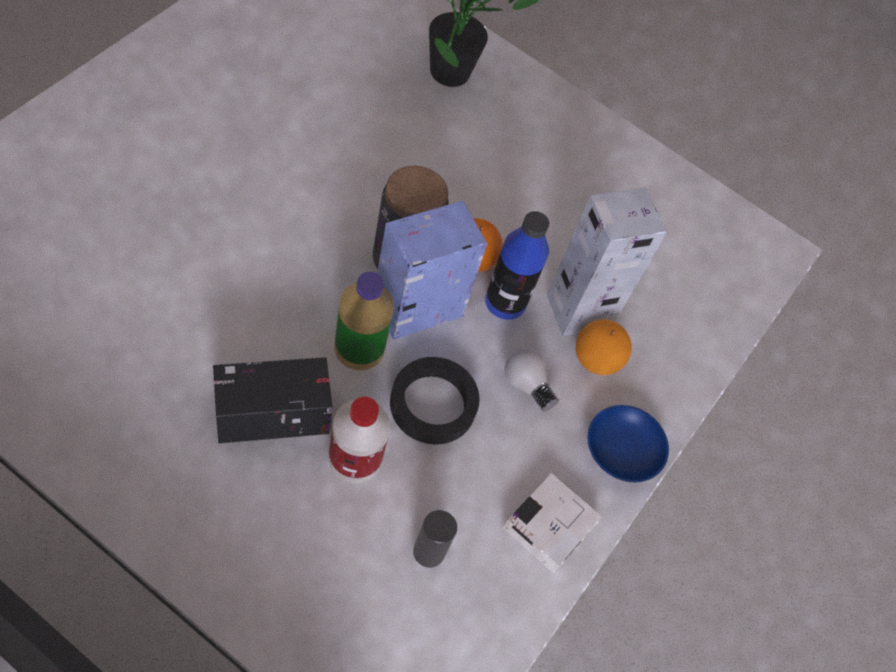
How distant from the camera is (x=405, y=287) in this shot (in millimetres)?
1186

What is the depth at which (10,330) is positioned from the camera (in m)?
1.216

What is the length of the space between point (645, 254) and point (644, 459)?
9.91 inches

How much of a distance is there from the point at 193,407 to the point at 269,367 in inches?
4.52

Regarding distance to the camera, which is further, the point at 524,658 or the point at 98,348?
the point at 98,348

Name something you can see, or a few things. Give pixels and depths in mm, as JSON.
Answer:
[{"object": "cylinder", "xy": [434, 538], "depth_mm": 1080}]

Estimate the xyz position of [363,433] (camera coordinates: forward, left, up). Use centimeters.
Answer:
(110.1, 9.1, -10.4)

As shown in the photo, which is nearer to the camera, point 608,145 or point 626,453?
point 626,453

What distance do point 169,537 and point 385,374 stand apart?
318mm

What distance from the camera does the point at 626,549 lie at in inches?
85.16

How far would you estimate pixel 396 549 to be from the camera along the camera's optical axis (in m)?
1.157

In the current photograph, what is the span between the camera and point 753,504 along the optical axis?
2.263 meters

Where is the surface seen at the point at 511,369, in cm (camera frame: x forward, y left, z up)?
(125.3, -7.7, -4.0)

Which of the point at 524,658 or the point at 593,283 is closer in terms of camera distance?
the point at 524,658

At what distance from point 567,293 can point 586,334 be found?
0.192ft

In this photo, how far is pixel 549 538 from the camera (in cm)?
116.4

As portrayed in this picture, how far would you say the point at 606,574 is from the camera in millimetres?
2129

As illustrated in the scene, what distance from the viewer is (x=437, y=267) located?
3.870ft
